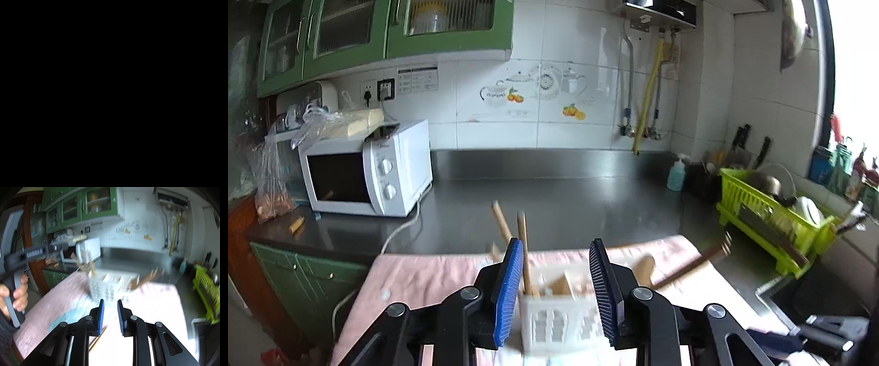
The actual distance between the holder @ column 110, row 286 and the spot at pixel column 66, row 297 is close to 11.2 inches.
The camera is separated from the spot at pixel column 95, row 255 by 37.4 inches.
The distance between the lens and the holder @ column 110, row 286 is 11.9 inches.
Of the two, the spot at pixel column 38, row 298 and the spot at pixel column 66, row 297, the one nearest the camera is the spot at pixel column 66, row 297.
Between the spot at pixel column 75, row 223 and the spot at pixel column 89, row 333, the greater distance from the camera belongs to the spot at pixel column 75, row 223.
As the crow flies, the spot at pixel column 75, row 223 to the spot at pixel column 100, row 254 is 21.7 inches.
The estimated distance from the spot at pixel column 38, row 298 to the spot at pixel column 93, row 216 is 72.8 inches.
